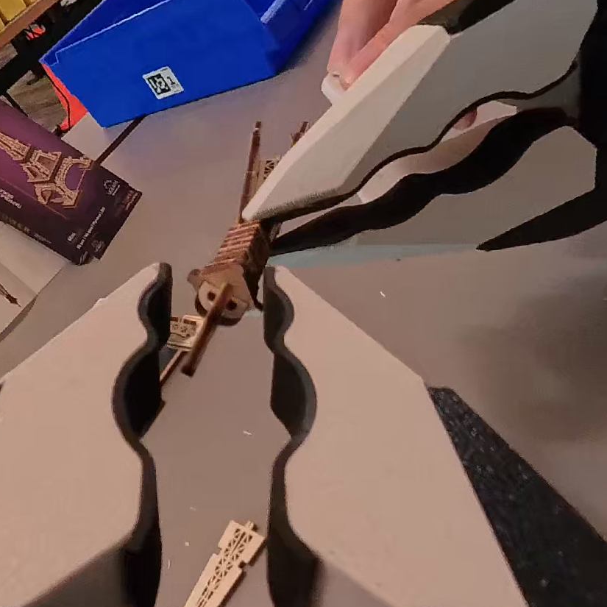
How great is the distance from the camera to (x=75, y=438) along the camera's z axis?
0.081m

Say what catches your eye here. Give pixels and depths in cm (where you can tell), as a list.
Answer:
- pale flat lattice strip [211,595]: 22.3 cm
- grey table [469,387]
- purple kit box [4,163]: 46.4 cm
- wooden spire [213,315]: 14.0 cm

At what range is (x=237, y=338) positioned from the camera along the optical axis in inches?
13.05

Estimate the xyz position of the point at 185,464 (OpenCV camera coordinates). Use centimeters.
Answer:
(-6.0, 7.9, 27.9)

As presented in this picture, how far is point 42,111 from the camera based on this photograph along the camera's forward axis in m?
3.955

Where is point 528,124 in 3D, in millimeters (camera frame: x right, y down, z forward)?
(61, -50, 183)

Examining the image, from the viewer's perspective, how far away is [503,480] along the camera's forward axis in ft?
0.275

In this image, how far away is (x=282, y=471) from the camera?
8.2cm

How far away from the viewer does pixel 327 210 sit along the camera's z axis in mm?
165

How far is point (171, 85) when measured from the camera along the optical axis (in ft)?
2.086

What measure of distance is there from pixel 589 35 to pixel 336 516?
0.166 m

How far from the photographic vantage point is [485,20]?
0.504 feet
